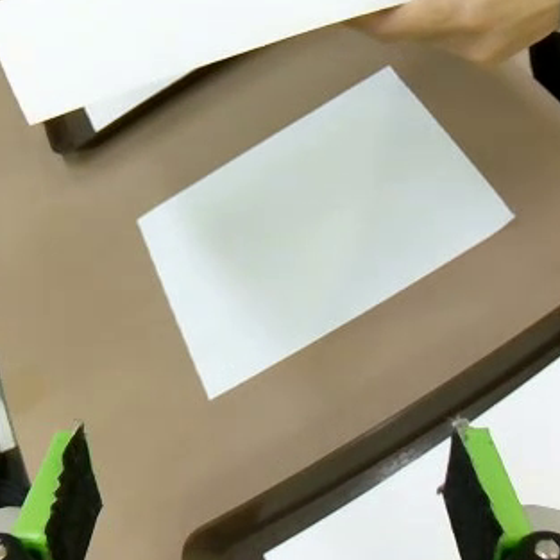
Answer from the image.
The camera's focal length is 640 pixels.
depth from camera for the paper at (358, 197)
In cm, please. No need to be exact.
56 cm
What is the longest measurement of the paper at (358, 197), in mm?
296 mm
